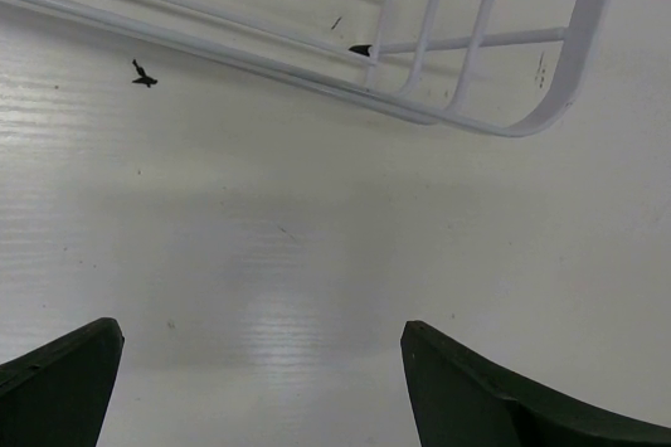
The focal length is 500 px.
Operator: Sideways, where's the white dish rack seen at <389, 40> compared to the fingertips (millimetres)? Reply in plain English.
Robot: Centering the tool tip on the white dish rack seen at <389, 40> calls for a sideways translation of 56 mm to the right.
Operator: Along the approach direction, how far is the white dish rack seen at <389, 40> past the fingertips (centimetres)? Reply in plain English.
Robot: Counting only the direction the gripper points, the white dish rack seen at <389, 40> is ahead of the jaw tips by 14.7 cm.
